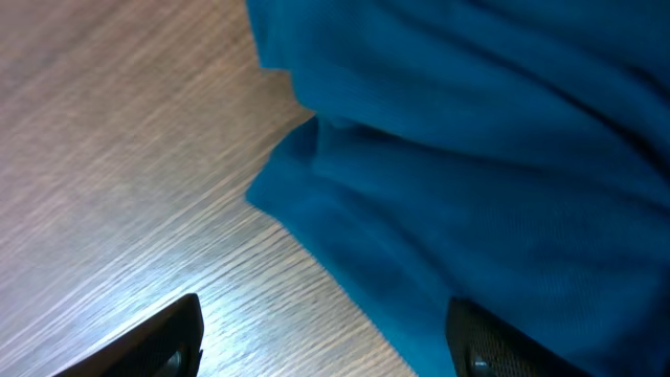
Question: Distance from the jaw tips to the blue fabric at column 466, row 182 along the approach axis, in millimetres?
Answer: About 45 mm

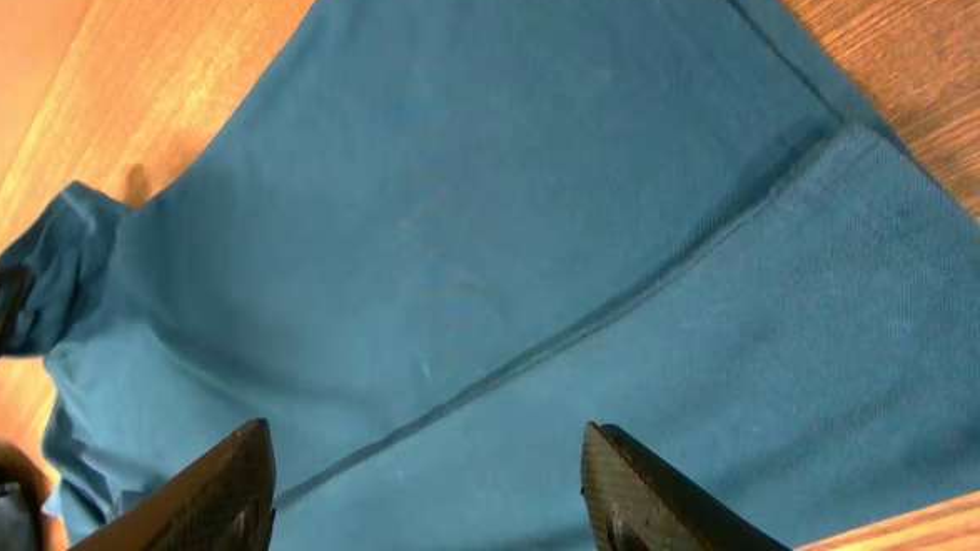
Question: Distance from the jaw tips to the blue fabric at column 551, row 209 along the approach axis, in millimetres?
Answer: About 182 mm

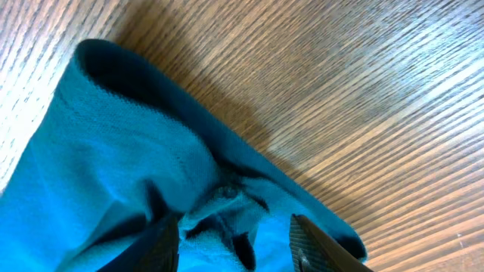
Question: Distance from the jaw tips to the blue fabric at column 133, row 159 along the approach axis, in millimetres?
Answer: About 34 mm

